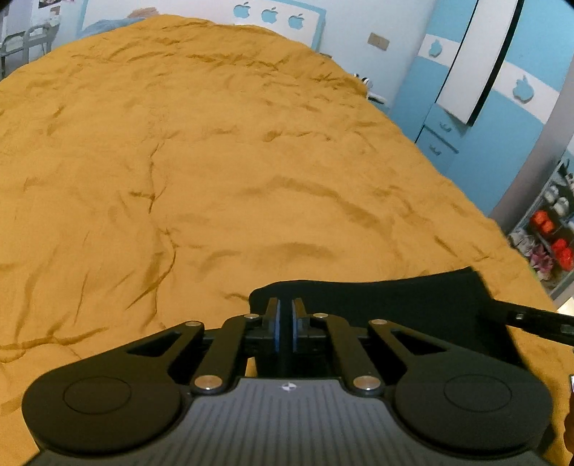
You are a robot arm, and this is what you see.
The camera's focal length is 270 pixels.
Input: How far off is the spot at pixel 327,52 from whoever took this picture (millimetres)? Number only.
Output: 1508
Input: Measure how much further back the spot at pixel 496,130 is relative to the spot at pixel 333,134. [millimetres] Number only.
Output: 519
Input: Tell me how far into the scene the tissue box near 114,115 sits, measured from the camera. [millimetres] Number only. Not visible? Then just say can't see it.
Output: can't see it
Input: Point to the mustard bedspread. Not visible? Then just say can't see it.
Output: 215,161
